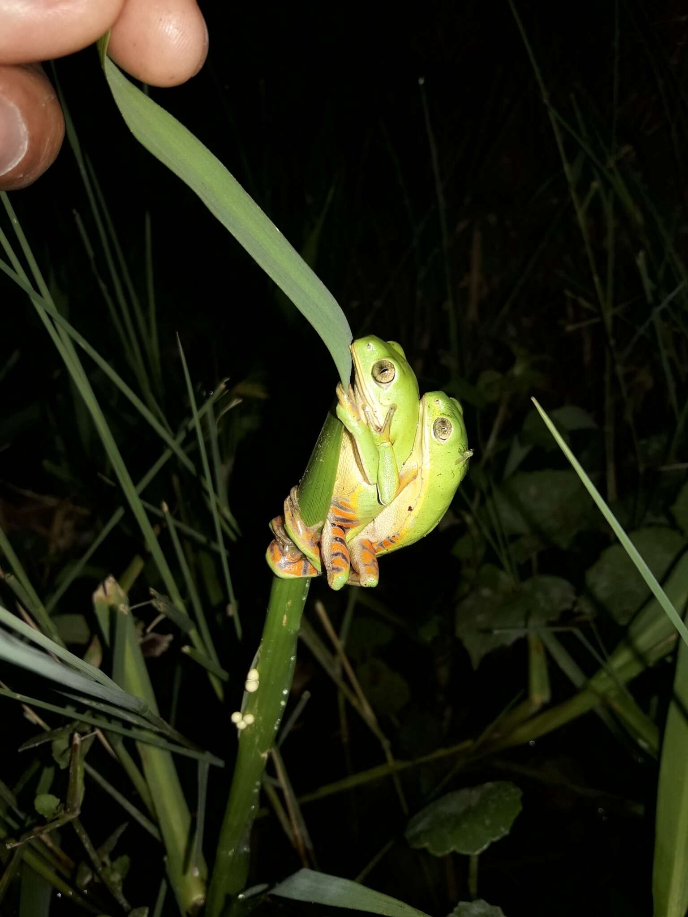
Taking depth into account, the green tree frog near (360, 456) and the rounded green leaf in background near (466, 819) are 14 centimetres apart.
For the green tree frog near (360, 456) versus the rounded green leaf in background near (466, 819), closer to the camera is the green tree frog.
Lengthwise, the green tree frog near (360, 456) comes in at around 4 centimetres.
